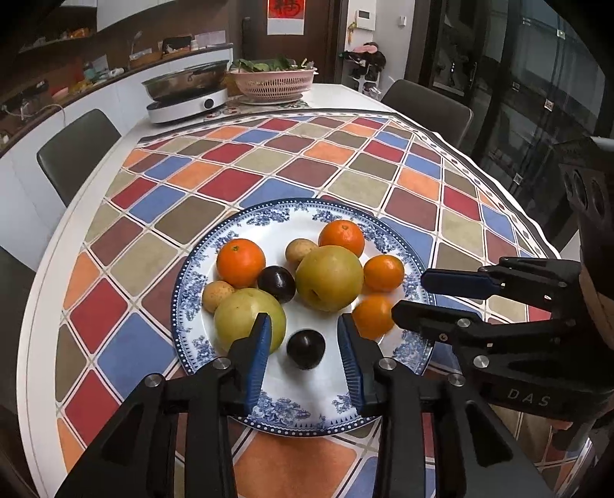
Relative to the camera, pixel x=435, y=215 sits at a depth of 269 millimetres.
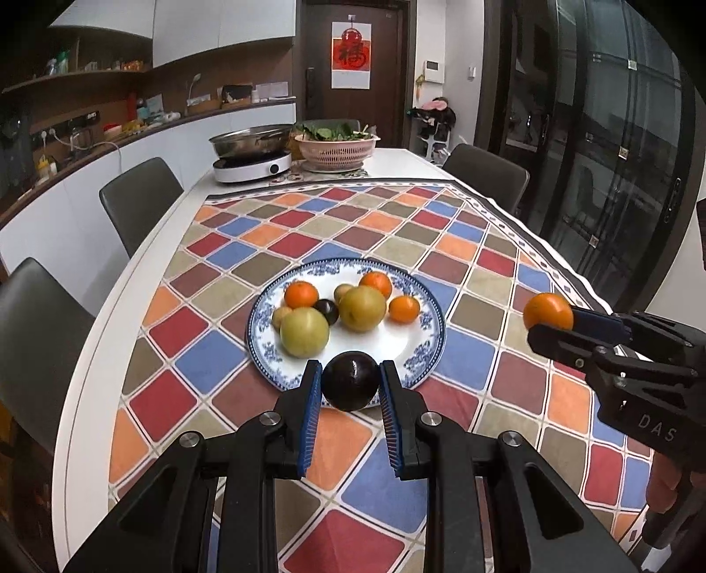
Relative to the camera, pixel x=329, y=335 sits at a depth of 289 millimetres.
